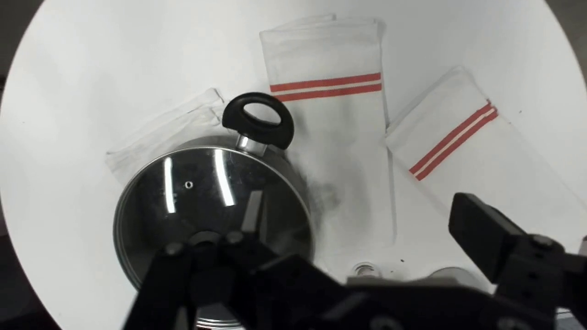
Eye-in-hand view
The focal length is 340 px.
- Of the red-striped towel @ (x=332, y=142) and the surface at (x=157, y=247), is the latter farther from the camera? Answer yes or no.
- No.
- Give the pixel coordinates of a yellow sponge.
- There isn't a yellow sponge in this view.
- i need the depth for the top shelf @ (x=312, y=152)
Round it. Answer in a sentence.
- I don't see the top shelf anywhere in the frame.
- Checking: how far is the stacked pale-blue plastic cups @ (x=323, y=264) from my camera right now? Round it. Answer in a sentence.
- I can't spot any stacked pale-blue plastic cups.
